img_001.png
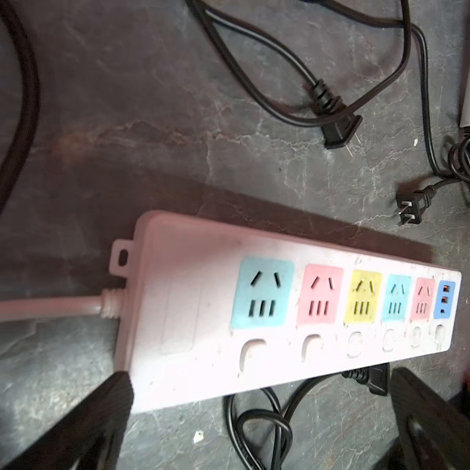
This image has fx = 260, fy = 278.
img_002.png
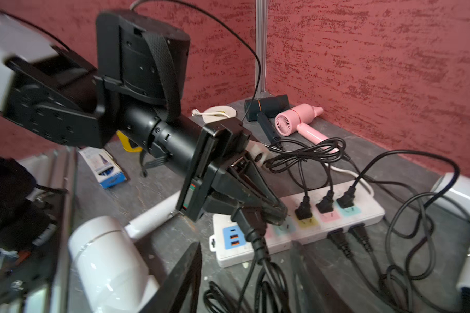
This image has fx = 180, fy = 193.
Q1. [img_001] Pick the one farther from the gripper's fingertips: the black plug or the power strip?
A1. The black plug.

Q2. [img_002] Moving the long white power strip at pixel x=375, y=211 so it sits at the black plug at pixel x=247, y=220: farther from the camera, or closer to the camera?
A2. Closer.

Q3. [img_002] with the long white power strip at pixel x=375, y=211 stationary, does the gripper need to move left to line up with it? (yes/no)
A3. No.

